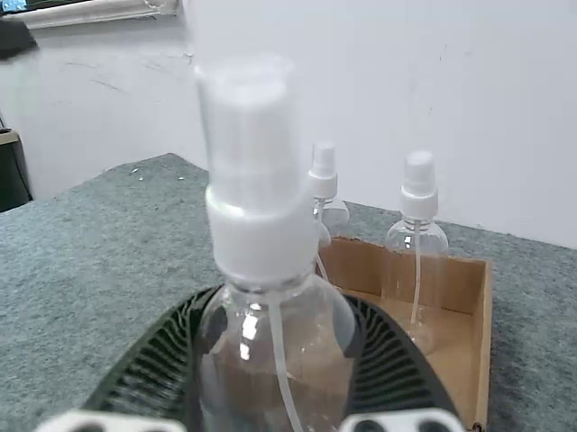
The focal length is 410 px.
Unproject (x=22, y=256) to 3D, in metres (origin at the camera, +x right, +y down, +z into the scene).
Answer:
(-0.295, 0.046, 0.459)

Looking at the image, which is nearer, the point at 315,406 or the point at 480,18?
the point at 315,406

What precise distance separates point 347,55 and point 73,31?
571 mm

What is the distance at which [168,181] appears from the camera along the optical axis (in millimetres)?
596

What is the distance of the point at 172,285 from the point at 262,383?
301mm

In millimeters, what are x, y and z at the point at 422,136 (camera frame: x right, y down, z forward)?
(156, -89, 464)

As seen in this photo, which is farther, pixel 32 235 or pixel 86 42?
pixel 86 42

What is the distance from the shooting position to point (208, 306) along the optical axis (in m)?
0.108

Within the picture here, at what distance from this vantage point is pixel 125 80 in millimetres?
732

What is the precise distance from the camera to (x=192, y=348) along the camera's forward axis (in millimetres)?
99

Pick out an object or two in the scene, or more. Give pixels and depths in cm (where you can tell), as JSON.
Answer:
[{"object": "held bottle", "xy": [271, 271]}, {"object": "box", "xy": [480, 307]}, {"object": "white wall", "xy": [451, 90], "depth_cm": 42.5}]

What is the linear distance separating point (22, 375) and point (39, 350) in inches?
0.97

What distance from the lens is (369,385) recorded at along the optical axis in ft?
0.292

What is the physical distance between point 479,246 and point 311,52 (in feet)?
0.976

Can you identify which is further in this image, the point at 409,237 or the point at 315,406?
the point at 409,237

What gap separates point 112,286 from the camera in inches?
15.31

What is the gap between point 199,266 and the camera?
0.402 metres

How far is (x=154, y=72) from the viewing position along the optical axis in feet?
2.207
